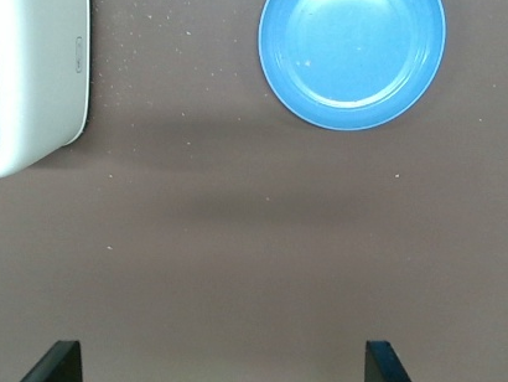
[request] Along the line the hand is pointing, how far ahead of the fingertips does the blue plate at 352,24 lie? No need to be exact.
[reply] Approx. 38 centimetres.
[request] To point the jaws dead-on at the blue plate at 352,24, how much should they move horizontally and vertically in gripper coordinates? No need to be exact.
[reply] Go 12 centimetres to the right and 19 centimetres up.
